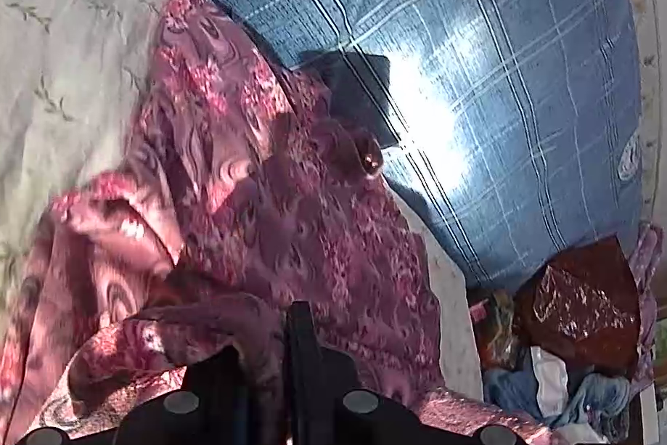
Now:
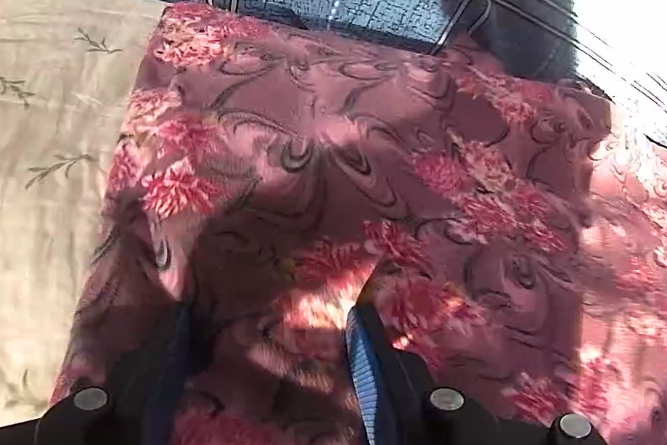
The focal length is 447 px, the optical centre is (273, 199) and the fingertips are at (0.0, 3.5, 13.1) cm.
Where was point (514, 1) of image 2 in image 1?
[356, 66]
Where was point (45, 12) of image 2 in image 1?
out of view
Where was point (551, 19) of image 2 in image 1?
[373, 89]
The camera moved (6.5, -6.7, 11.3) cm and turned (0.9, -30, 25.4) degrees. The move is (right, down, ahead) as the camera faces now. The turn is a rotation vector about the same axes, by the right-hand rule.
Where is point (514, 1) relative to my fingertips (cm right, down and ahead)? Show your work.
Same point in image 1: (356, 66)
Lens distortion: too large to triangulate
Estimated depth: about 22.7 cm
Right of the camera: about 14.8 cm
Down from the camera: about -12.2 cm
From the fingertips = (right, down, depth) - fingertips = (14.8, -12.2, 22.7) - (0.0, 3.5, 13.1) = (14.8, -15.7, 9.6) cm
Would the fingertips close on that exact spot? no
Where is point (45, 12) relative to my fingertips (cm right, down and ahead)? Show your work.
Same point in image 1: out of view, so can't triangulate
Estimated depth: about 18.4 cm
Right of the camera: about -11.1 cm
Down from the camera: about -9.1 cm
From the fingertips = (right, down, depth) - fingertips = (-11.1, -9.1, 18.4) - (0.0, 3.5, 13.1) = (-11.1, -12.6, 5.3) cm
Would the fingertips close on that exact spot? no
